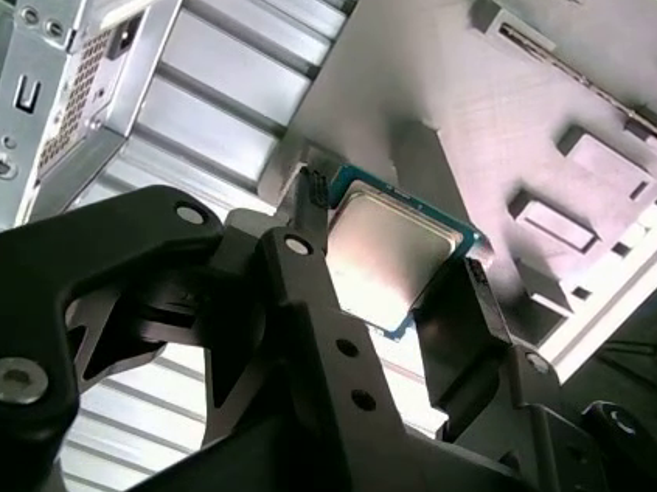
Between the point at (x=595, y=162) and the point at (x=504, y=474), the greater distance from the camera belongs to the point at (x=595, y=162).
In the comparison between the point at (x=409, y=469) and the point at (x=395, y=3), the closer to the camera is the point at (x=409, y=469).
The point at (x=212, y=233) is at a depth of 11 cm.
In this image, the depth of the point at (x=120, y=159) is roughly 38 cm.
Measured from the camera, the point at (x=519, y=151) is 37 cm away.
